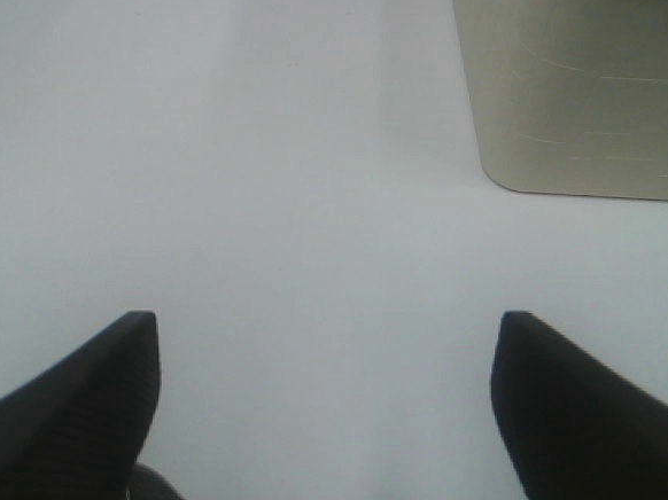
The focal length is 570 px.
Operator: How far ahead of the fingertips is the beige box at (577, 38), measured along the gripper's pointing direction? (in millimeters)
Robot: around 257 mm
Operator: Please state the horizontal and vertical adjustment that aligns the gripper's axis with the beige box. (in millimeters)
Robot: right: 156 mm / up: 42 mm
